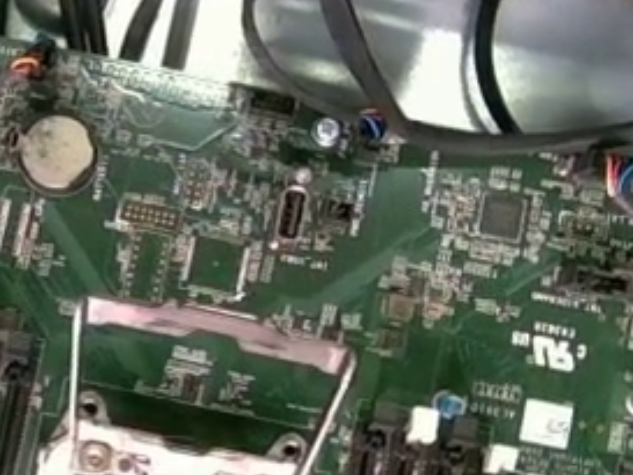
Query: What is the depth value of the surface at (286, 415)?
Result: About 248 mm.
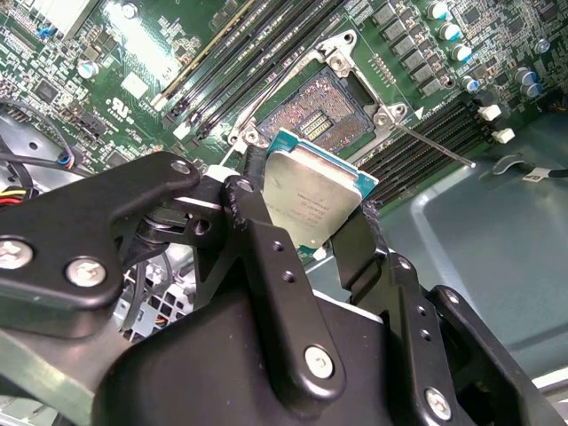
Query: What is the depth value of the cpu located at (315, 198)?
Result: About 146 mm.
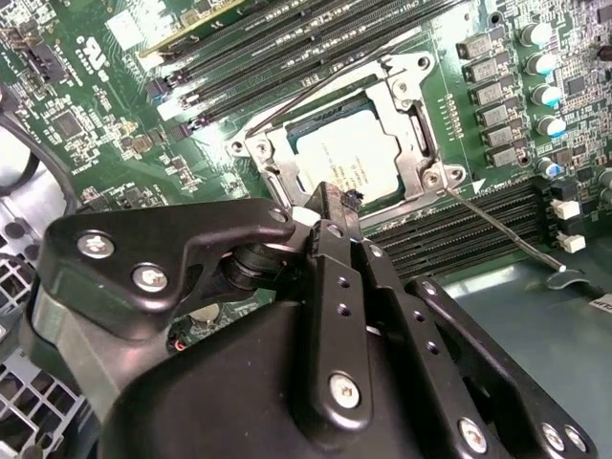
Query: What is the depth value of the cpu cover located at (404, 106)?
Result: About 172 mm.
